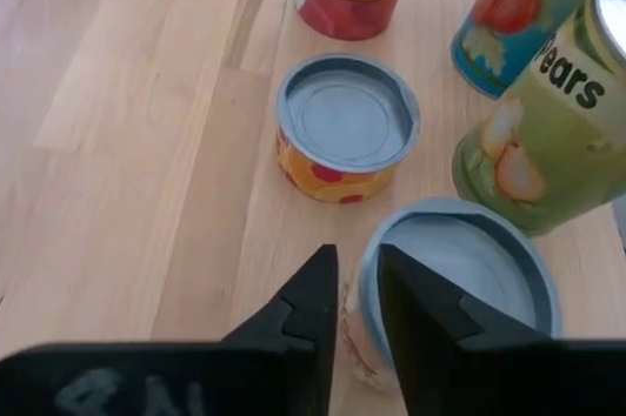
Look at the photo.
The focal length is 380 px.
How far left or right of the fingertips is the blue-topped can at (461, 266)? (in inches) 1.4 inches to the right
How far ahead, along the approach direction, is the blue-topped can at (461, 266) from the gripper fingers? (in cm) Approx. 1.7 centimetres
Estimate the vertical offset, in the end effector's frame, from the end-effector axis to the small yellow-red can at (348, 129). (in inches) 1.1 inches up
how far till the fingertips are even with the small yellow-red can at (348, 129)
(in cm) Approx. 7.4 centimetres
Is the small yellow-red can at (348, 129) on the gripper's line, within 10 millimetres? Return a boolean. False
